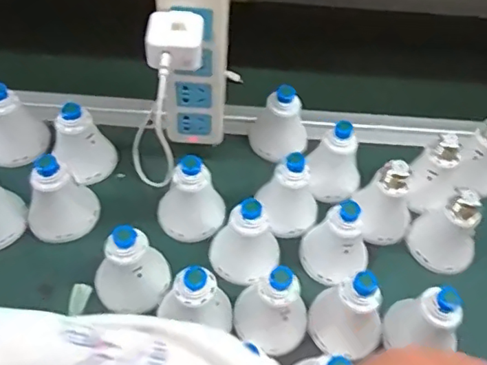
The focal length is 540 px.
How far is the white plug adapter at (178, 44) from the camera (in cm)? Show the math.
Edges: (174, 10), (174, 70)
Actual span ≈ 4.7 cm
Apparent span = 70 - 10 = 60 px
Distance = focal length · actual span / apparent span = 540 · 4.7 / 60 = 42.3 cm
